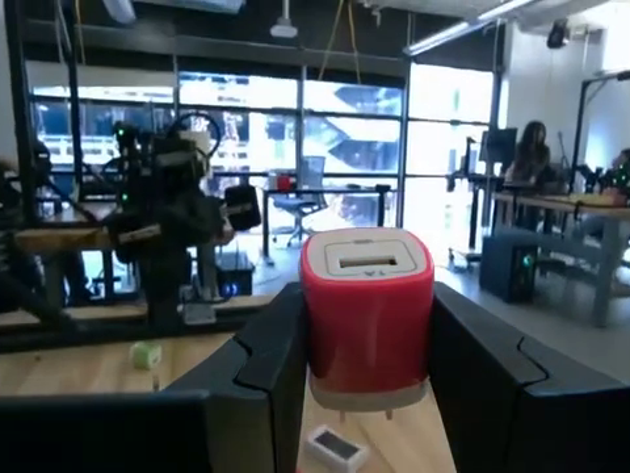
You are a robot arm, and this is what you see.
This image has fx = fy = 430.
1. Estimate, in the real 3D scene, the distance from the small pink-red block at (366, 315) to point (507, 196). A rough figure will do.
About 379 centimeters.
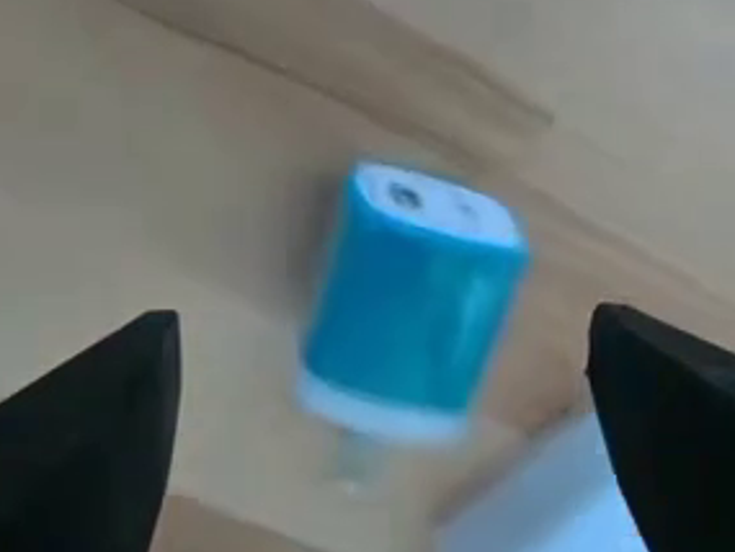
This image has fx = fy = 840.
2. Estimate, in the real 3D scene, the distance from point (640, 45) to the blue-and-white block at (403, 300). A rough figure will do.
About 7 centimeters.
